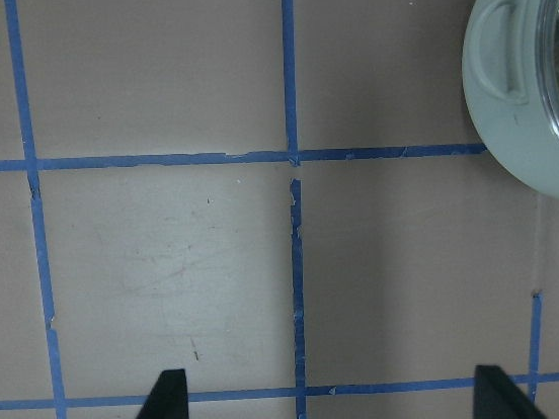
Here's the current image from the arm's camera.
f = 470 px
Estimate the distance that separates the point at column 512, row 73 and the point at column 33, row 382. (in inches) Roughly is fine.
20 inches
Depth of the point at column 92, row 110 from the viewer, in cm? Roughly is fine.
43 centimeters
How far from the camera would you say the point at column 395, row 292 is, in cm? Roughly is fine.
46 centimeters
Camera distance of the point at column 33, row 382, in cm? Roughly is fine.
47 centimeters
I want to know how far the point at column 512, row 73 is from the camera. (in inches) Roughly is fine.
12 inches
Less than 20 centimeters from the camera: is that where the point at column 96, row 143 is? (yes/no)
no
